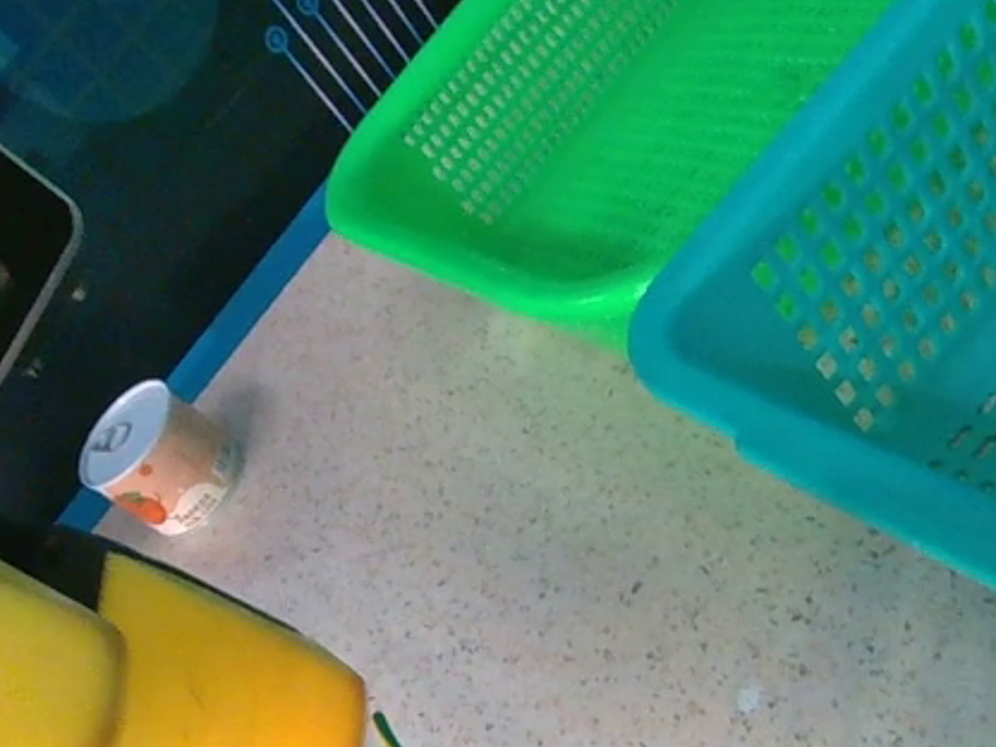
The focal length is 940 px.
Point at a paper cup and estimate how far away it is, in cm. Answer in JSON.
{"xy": [156, 456], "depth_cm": 52.1}
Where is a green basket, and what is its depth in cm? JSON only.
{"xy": [614, 73], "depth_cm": 51.4}
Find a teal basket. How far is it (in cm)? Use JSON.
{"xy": [918, 312], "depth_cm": 30.4}
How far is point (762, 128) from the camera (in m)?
0.436
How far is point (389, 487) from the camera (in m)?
0.476
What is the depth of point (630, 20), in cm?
50.8
